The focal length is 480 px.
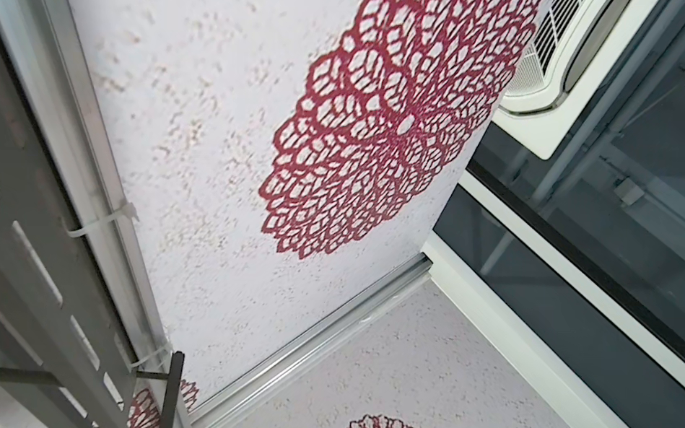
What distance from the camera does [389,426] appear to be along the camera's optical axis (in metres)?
0.77

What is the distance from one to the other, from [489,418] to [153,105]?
73.3 cm

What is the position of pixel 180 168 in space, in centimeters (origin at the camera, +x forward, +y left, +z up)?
(35.7, 12.4, 3.1)

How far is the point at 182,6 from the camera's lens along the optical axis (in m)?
0.27

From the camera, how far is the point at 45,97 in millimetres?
217

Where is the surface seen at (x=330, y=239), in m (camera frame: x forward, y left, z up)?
(0.620, 0.021, -0.032)

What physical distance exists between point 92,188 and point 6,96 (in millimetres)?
74

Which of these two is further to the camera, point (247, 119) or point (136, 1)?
point (247, 119)

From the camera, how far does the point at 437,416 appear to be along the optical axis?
2.620 feet

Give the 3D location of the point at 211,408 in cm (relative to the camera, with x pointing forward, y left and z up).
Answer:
(71.8, 20.7, -28.4)

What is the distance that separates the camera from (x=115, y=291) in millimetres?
345

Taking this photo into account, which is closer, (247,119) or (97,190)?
(97,190)

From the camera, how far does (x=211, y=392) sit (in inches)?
28.03

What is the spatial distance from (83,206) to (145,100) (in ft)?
0.24

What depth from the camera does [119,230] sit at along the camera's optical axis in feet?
1.01

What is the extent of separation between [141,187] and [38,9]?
16.4 cm

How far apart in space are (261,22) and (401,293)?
66.1cm

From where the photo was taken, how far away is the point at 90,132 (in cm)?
24.4

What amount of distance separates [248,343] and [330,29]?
45.7cm

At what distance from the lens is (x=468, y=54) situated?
1.719ft
